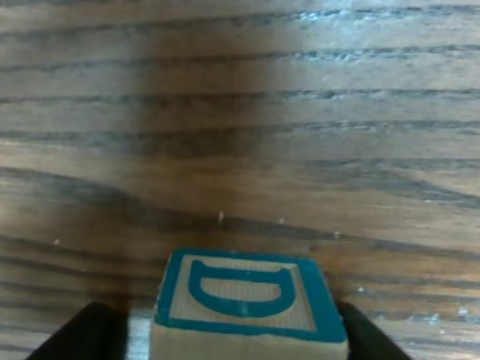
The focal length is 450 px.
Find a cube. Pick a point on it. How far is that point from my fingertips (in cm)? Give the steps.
Where the fingertips would meet: pixel (205, 329), depth ≈ 9.5 cm
Cube: pixel (250, 349), depth ≈ 6.7 cm
Forward = object depth - fingertip depth = 6.7 - 9.5 = -2.8 cm
Right of the fingertips ≈ 0.7 cm
Down from the fingertips ≈ -0.7 cm
Total distance = √(forward² + right² + down²) = √((-2.8)² + 0.7² + (-0.7)²) = 3.0 cm
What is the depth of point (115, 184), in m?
0.091
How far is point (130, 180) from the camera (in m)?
0.090
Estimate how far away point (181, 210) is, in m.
0.092
